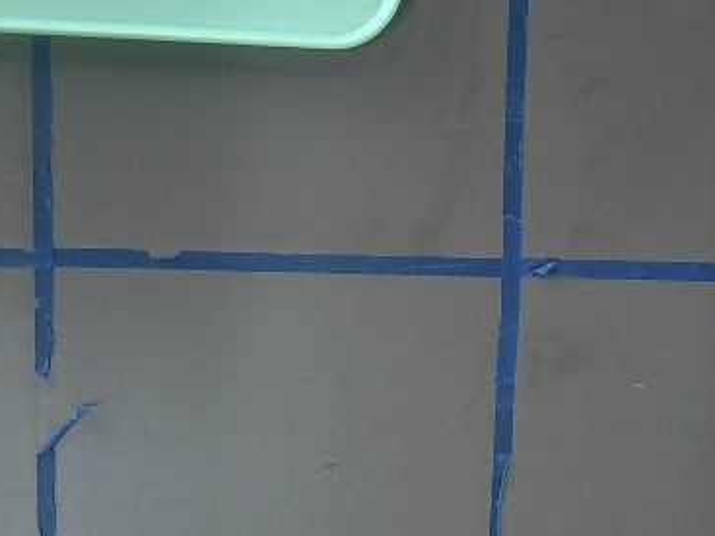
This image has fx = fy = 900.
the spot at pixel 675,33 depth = 46.9 centimetres
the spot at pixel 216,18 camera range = 47.8 centimetres
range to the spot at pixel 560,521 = 48.6 centimetres
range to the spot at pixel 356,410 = 48.7 centimetres
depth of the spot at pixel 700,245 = 47.5 centimetres
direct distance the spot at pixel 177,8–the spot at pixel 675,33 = 25.7 centimetres
